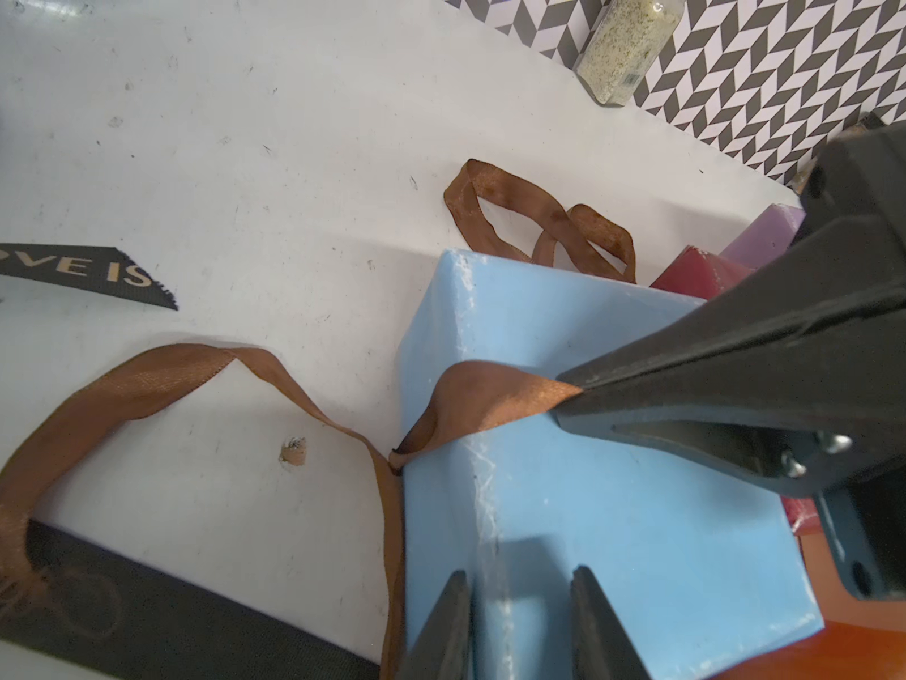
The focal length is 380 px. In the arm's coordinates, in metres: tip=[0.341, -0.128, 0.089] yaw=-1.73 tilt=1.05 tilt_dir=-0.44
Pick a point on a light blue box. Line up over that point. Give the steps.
Light blue box: pixel (526, 501)
Where the gripper would land: (489, 570)
Offset right in the picture: about 0.010 m
Offset up in the picture: about 0.016 m
Picture right, in the arm's axes = (cos(yaw), sin(yaw)) = (cos(-1.73), sin(-1.73)) = (-0.159, -0.987)
Picture up, in the arm's axes = (-sin(yaw), cos(yaw)) = (0.987, -0.159)
Move = offset right * picture right + offset up * picture up = 0.010 * (-0.159, -0.987) + 0.016 * (0.987, -0.159) = (0.014, -0.012) m
Goal = tip + move = (0.341, -0.128) + (0.014, -0.012) = (0.355, -0.140) m
Length of the move = sqrt(0.014^2 + (-0.012)^2) = 0.018 m
Lined up before moving (within 0.02 m)? 0.018 < 0.02, so yes
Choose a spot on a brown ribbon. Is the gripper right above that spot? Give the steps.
Brown ribbon: pixel (484, 395)
Where the gripper would land: (489, 570)
Offset right in the picture: about -0.004 m
Offset up in the picture: about 0.041 m
Picture right, in the arm's axes = (cos(yaw), sin(yaw)) = (cos(-1.73), sin(-1.73)) = (-0.159, -0.987)
Picture up, in the arm's axes = (-sin(yaw), cos(yaw)) = (0.987, -0.159)
Move = offset right * picture right + offset up * picture up = -0.004 * (-0.159, -0.987) + 0.041 * (0.987, -0.159) = (0.041, -0.003) m
Goal = tip + move = (0.341, -0.128) + (0.041, -0.003) = (0.382, -0.131) m
Length of the move = sqrt(0.041^2 + (-0.003)^2) = 0.041 m
Lined up (within 0.02 m)? 0.041 >= 0.02, so no
